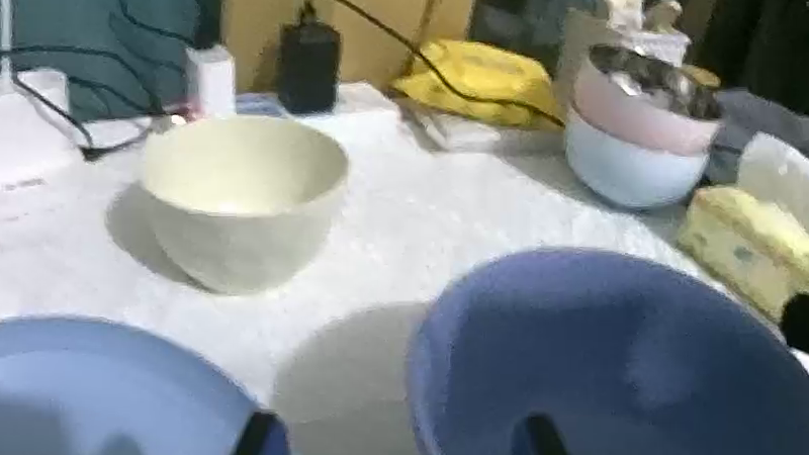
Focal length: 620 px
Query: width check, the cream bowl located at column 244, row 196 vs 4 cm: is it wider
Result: Yep
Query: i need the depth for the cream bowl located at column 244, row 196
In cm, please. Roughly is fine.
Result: I'd say 39 cm.
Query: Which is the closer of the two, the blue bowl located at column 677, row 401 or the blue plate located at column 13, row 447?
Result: The blue plate is nearer the lens.
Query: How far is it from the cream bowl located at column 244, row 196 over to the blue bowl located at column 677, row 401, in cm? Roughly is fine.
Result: That's roughly 28 cm.
